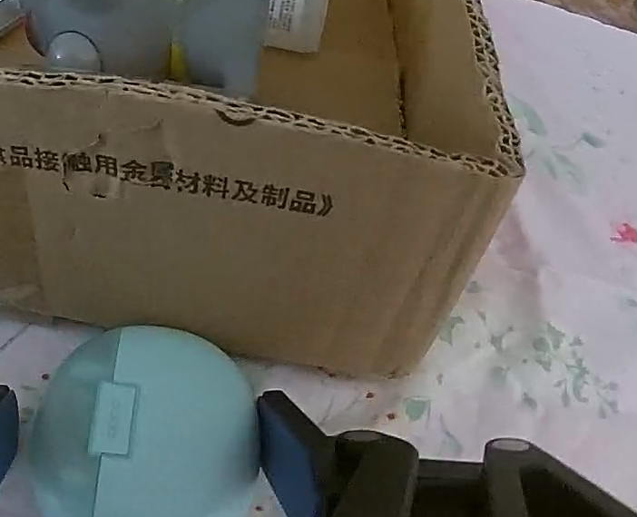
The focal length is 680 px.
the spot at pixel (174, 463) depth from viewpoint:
119 millimetres
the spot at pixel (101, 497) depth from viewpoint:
114 millimetres
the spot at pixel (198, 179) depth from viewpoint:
124 millimetres
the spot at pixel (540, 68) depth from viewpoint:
314 millimetres
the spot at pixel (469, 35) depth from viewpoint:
162 millimetres
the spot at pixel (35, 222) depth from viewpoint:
133 millimetres
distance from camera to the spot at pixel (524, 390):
189 millimetres
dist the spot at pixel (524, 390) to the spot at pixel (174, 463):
111 millimetres
